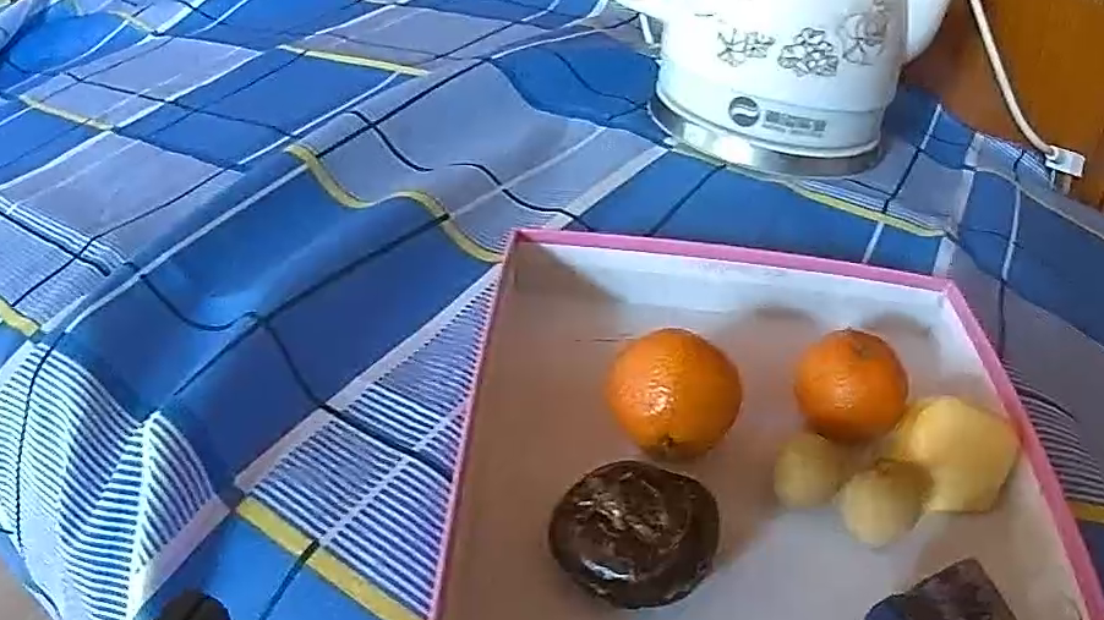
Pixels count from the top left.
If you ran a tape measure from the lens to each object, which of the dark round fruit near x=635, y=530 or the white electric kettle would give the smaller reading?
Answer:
the dark round fruit
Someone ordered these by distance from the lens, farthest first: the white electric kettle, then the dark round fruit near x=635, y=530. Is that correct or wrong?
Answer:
correct
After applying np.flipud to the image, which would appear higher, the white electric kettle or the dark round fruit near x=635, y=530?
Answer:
the dark round fruit
